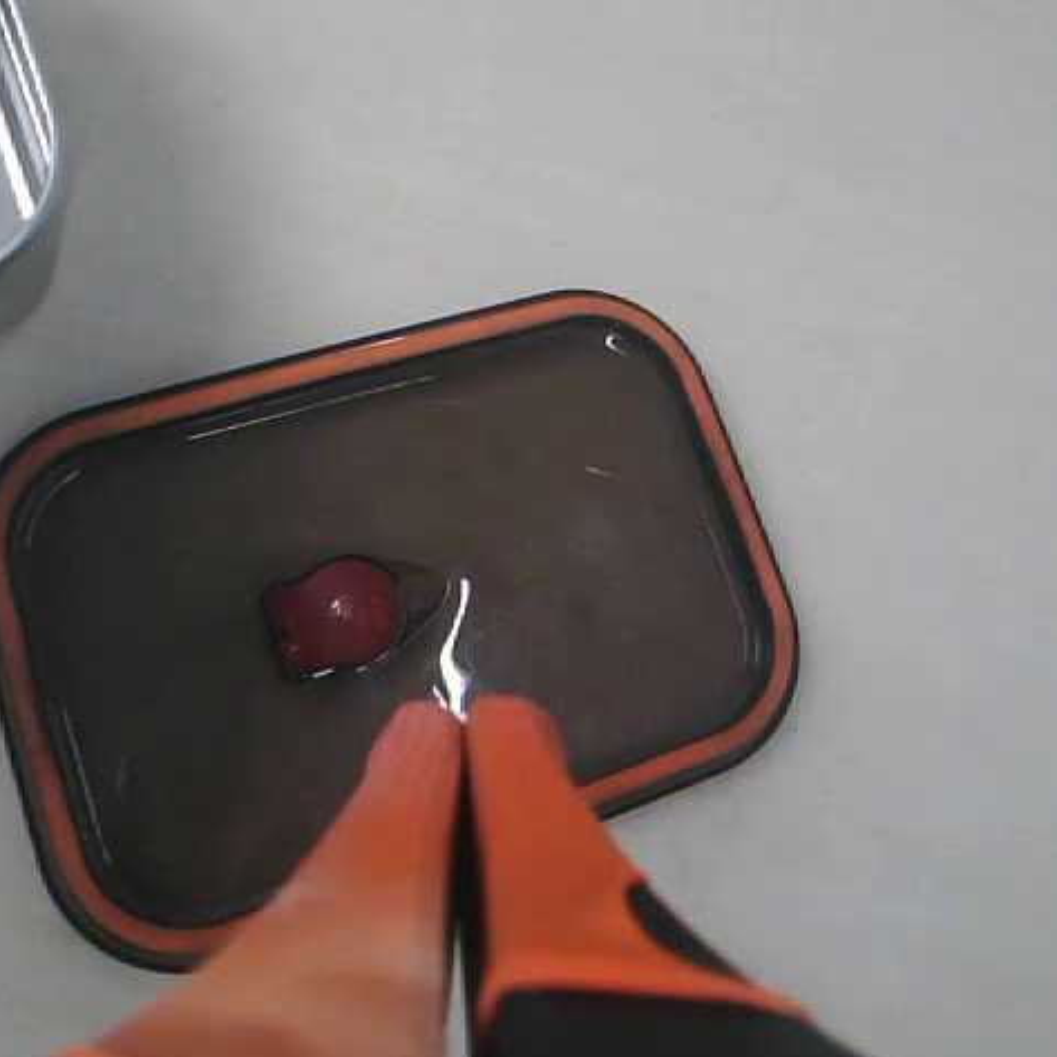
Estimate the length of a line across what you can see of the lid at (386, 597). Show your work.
Physical size ≈ 22.2 cm
Endpoints: (8, 732), (739, 473)
Size in pixels = sqrt((739 - 8)^2 + (732 - 473)^2) = 776 px
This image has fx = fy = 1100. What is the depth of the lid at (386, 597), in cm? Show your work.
Distance = focal length * physical size / size in pixels = 1100 * 22.2 / 776 = 31.5 cm
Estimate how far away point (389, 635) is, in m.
0.306
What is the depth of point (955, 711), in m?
0.350
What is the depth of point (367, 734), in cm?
31.1
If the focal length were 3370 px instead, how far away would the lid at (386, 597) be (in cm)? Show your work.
Distance = focal length * physical size / size in pixels = 3370 * 22.2 / 776 = 96.4 cm
